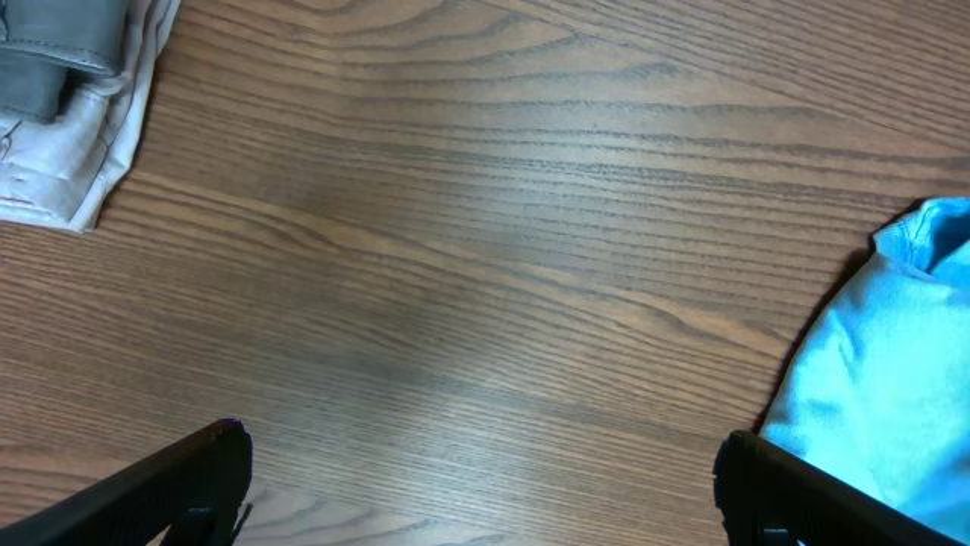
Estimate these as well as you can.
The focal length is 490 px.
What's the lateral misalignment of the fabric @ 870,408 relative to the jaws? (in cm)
22.2 to the right
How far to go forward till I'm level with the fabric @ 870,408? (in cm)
14.9
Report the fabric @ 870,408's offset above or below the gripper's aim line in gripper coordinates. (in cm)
12.2 down
